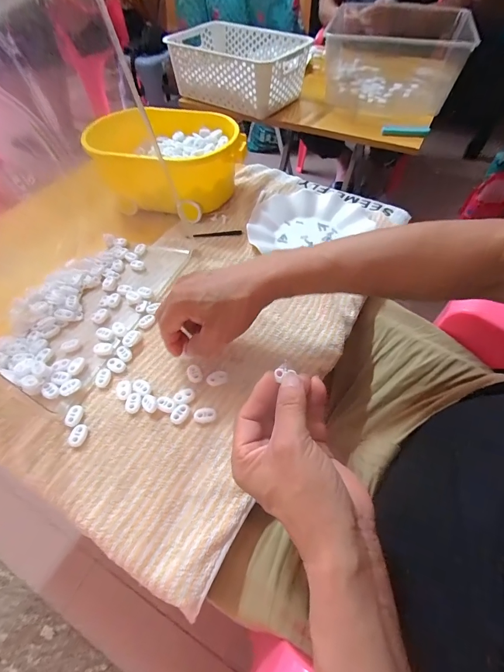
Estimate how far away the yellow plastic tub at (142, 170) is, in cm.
54.5
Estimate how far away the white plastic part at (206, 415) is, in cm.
34.9
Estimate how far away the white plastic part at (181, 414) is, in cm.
35.0
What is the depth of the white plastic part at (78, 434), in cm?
33.8
